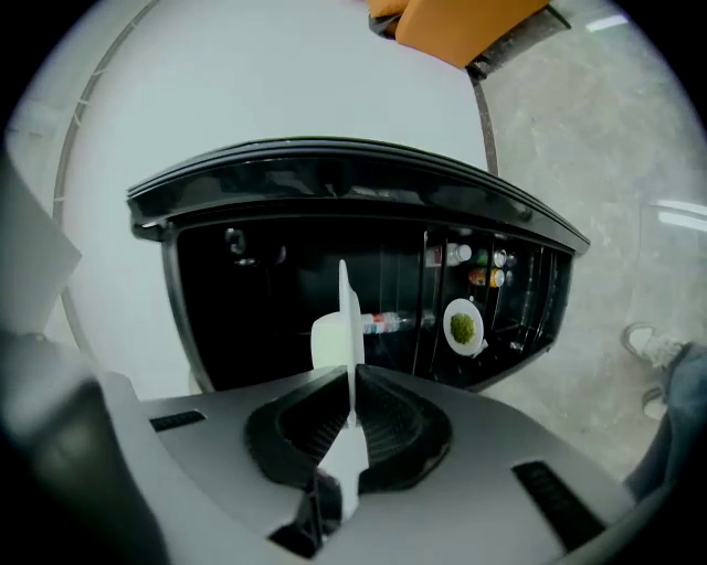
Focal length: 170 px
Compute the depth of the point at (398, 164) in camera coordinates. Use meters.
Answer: 0.116
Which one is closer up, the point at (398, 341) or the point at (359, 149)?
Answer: point at (359, 149)
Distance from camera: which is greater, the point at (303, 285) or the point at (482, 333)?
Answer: point at (303, 285)
